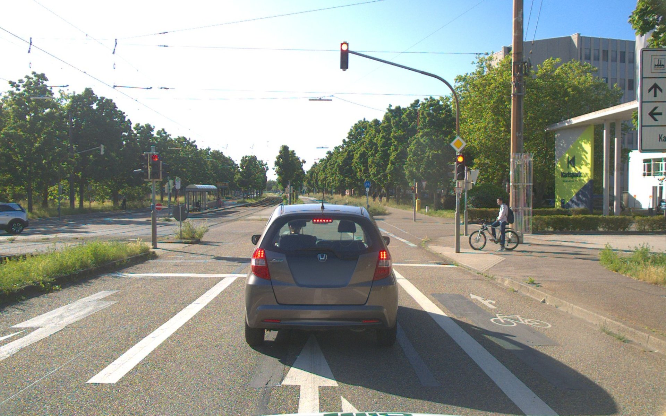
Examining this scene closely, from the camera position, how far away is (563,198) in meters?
51.8

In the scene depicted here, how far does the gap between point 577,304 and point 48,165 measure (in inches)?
2258

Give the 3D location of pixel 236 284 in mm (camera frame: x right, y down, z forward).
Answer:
(-1970, 1466, 10768)

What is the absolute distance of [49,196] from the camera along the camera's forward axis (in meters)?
68.3

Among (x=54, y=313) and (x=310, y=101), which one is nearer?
(x=54, y=313)

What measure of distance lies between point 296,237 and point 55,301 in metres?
4.27

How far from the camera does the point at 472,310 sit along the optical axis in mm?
8410

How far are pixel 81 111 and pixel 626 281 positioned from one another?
233 ft

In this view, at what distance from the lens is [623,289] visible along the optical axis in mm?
10078

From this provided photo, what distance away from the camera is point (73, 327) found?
6993mm

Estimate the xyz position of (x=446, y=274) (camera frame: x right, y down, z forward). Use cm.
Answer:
(249, 154, 1290)

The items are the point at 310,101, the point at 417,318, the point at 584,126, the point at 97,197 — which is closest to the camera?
the point at 417,318

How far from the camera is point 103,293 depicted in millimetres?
9511

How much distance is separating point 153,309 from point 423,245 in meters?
15.1

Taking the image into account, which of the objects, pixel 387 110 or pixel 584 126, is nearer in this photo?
pixel 584 126

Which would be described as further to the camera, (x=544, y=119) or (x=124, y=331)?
(x=544, y=119)

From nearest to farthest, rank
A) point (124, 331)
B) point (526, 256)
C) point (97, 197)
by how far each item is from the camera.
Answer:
point (124, 331)
point (526, 256)
point (97, 197)

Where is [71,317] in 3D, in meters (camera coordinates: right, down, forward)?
(-3.57, 1.44, 7.49)

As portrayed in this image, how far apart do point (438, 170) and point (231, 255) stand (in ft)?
130

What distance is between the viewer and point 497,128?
185ft

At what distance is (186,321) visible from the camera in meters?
7.29

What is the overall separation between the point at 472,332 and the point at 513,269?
282 inches

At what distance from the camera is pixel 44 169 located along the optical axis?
54.3 m
